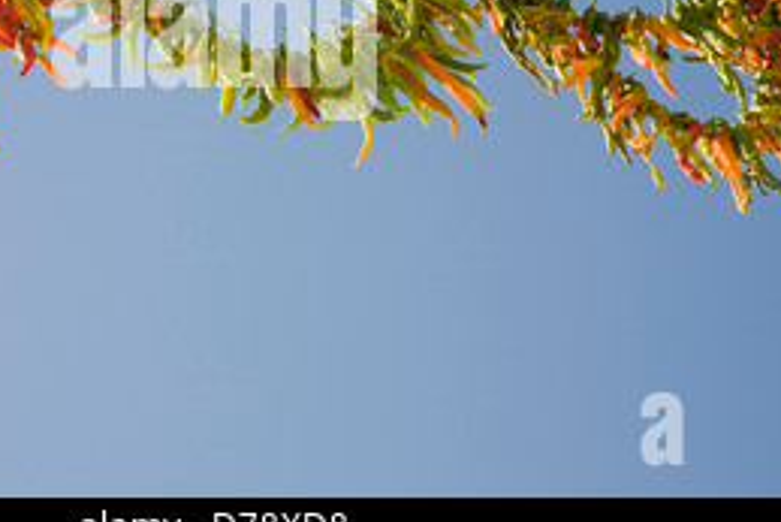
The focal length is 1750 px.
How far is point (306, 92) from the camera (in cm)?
204.8
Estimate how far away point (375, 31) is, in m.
2.09
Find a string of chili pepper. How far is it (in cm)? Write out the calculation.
Pixel: (333, 61)
Opposite edges: (76, 1), (480, 64)
Span in pixels = sqrt((480 - 76)**2 + (64 - 1)**2) = 409 px
Real span ~ 48.0 cm
Distance = focal length * real span / span in pixels = 1750 * 48.0 / 409 = 205.4 cm
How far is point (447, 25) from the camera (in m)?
2.12
